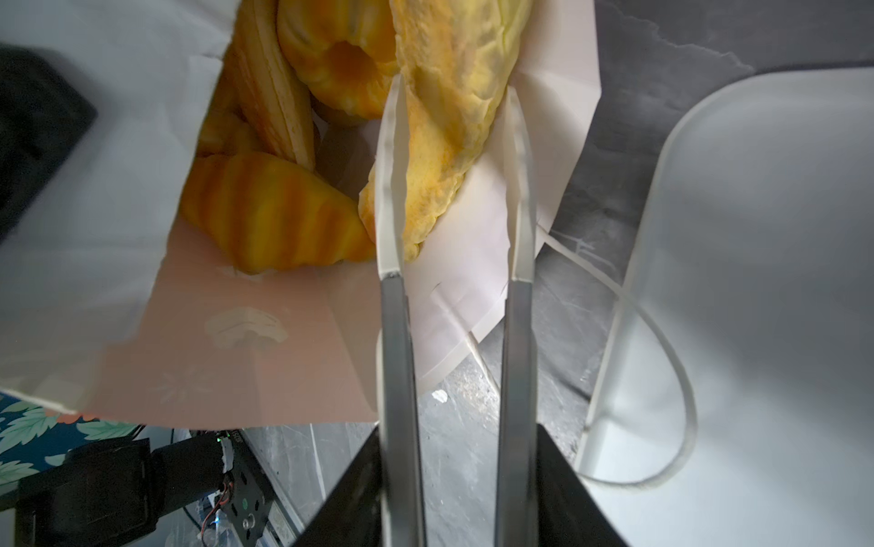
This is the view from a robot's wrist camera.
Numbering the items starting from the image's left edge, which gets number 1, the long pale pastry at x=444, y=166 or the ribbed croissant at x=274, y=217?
the ribbed croissant
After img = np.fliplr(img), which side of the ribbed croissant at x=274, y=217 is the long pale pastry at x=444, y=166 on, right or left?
left
